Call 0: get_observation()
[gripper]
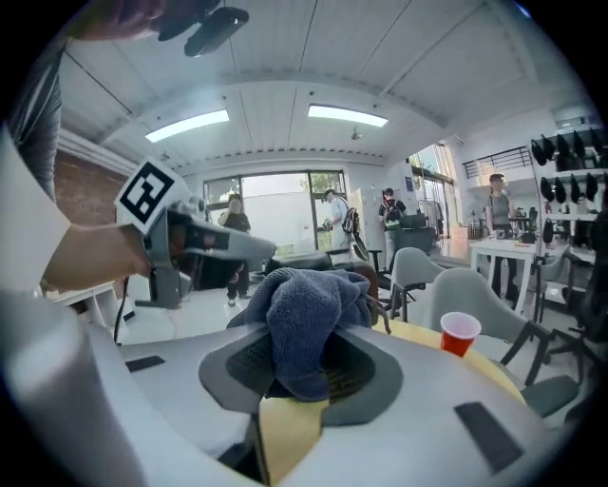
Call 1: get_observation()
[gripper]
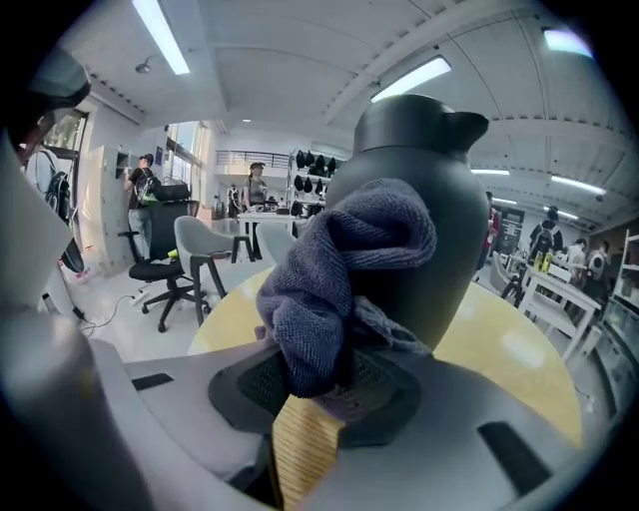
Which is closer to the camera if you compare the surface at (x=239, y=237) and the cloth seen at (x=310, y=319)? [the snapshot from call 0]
The cloth seen at (x=310, y=319) is closer.

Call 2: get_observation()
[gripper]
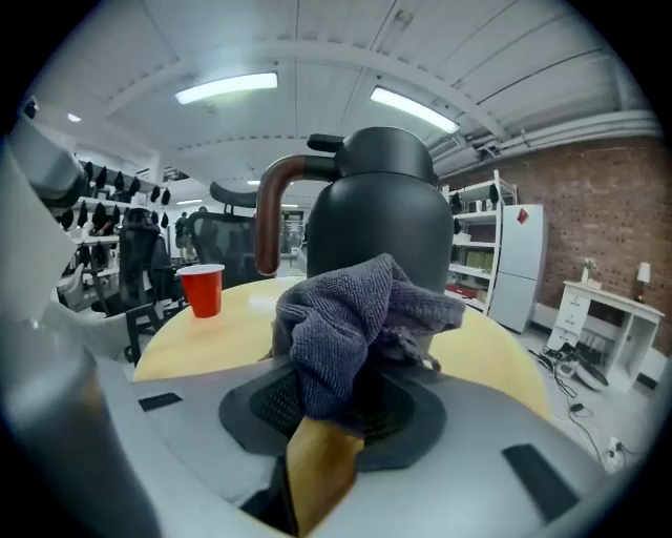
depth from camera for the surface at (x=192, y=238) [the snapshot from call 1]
Approximately 76cm.

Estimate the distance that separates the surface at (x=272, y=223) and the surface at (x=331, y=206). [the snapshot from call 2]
Just about 6cm.

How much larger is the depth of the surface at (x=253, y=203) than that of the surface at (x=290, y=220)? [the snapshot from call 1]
Estimated 48cm.

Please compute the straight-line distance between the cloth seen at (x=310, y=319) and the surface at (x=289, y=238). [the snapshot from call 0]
About 361cm.

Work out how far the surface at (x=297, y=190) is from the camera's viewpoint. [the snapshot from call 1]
Approximately 241cm.

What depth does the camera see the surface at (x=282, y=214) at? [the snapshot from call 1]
That's 197cm.

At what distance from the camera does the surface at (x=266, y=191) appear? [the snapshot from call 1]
219cm.

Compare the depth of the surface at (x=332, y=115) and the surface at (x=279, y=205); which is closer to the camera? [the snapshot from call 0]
The surface at (x=332, y=115).

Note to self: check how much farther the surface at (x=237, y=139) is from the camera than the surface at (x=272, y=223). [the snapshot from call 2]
By about 211cm.

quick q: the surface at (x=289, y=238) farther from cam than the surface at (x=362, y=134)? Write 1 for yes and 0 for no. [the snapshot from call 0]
1

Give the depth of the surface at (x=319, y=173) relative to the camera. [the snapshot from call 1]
Looks like 255cm.

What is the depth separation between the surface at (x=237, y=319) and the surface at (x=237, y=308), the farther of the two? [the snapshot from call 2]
My estimate is 4cm.

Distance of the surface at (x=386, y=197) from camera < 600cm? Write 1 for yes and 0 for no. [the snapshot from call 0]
1

